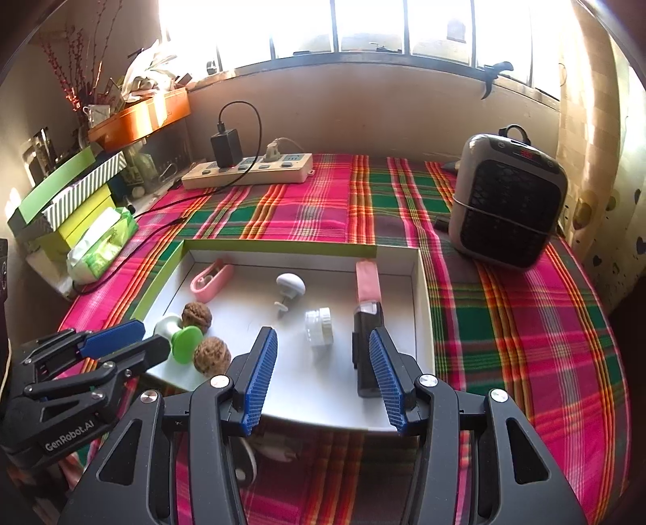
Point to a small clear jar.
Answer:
(319, 325)

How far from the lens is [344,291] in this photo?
220 millimetres

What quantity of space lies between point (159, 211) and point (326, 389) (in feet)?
1.370

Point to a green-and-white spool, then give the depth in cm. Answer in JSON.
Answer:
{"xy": [182, 337], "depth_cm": 16.3}

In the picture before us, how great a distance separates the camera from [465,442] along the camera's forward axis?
119mm

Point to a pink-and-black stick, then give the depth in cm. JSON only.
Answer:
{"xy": [366, 323], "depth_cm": 16.6}

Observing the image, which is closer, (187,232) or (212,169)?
(187,232)

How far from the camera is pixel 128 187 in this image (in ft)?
1.493

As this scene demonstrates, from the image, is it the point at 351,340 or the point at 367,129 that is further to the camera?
the point at 367,129

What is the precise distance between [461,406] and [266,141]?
0.586 m

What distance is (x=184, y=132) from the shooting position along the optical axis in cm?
48.8

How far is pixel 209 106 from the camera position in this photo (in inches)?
18.15

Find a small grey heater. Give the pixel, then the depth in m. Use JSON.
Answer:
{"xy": [507, 202], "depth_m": 0.174}

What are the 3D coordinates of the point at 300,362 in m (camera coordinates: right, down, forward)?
(-0.015, 0.068, 0.178)

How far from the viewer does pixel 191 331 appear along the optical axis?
0.170 m

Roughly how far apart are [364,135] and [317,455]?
523mm

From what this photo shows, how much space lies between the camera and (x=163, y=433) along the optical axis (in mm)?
55

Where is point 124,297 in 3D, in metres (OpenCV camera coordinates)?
(-0.245, 0.033, 0.237)

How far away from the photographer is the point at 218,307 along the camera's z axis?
217 mm

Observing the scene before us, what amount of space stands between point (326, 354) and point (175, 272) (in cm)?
17.6

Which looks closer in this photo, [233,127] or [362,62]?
[362,62]
